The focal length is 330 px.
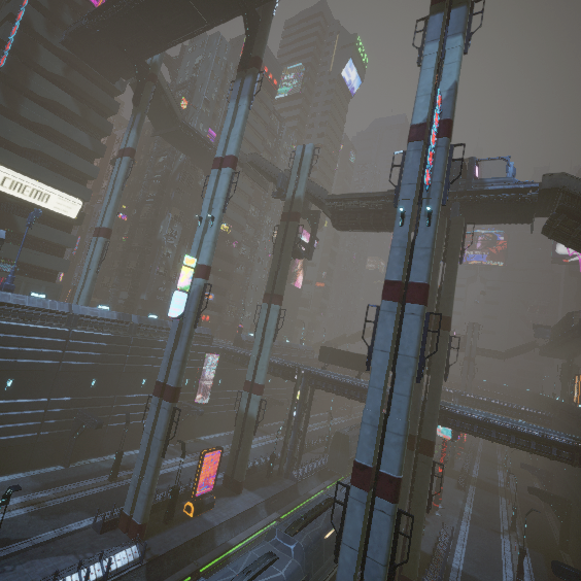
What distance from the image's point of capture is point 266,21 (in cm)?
2738

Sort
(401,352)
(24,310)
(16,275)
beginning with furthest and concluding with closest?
1. (16,275)
2. (24,310)
3. (401,352)

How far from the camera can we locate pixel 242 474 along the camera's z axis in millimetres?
31295

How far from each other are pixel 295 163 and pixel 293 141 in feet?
148

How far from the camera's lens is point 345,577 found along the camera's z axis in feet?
49.9

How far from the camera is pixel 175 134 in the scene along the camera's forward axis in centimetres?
4332

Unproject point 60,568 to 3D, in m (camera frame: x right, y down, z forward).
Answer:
(-13.03, 15.69, 18.81)

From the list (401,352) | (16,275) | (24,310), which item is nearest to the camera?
(401,352)

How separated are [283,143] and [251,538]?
2777 inches

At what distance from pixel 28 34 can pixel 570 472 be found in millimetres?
75553

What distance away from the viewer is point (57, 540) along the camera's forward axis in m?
20.8

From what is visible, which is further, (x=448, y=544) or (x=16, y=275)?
(x=16, y=275)

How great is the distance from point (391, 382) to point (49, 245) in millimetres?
40585

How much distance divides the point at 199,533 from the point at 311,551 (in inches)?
372

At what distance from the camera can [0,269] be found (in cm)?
3443

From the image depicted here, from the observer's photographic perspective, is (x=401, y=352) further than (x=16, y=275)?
No

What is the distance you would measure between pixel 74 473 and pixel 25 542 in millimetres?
9081

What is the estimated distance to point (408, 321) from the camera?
16.2 meters

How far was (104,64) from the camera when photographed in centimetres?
3690

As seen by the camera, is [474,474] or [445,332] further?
[474,474]

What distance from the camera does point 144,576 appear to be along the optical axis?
66.4 feet

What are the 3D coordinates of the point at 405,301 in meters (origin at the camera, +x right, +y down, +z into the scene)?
(5.71, 0.52, 16.46)

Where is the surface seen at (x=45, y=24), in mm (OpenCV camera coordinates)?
(-25984, -28326, 34163)
